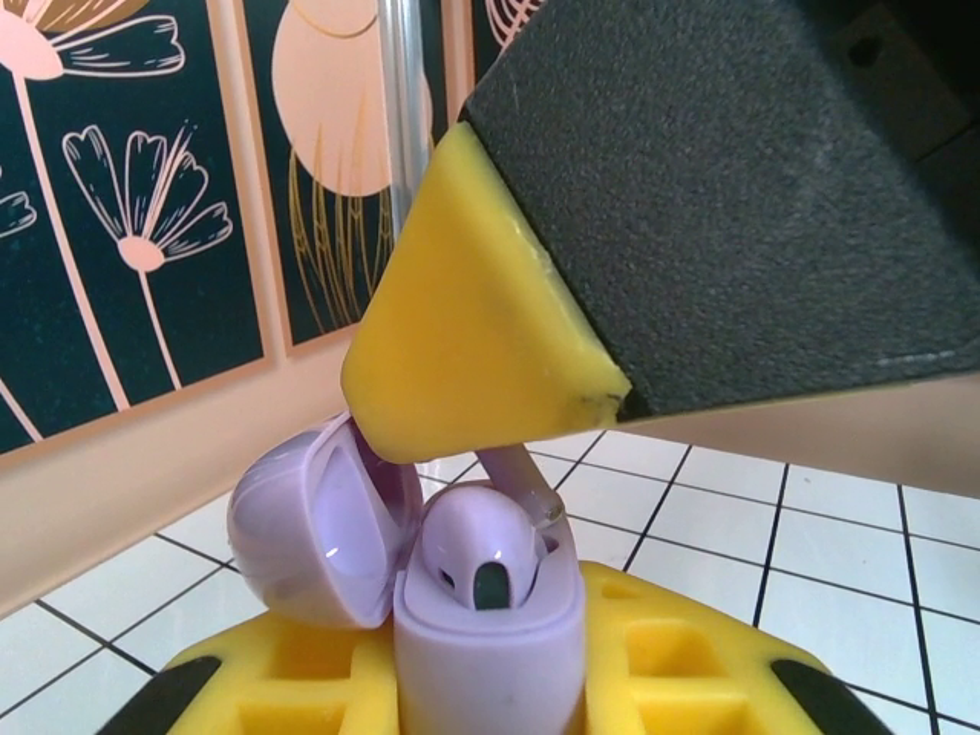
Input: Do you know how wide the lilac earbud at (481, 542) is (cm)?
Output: approx. 1.4 cm
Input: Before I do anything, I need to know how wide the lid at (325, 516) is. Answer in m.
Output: approx. 0.021 m
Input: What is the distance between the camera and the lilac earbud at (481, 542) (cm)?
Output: approx. 6.3 cm
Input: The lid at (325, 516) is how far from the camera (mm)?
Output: approx. 63 mm
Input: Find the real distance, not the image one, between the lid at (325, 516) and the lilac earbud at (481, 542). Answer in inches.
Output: approx. 0.7 in
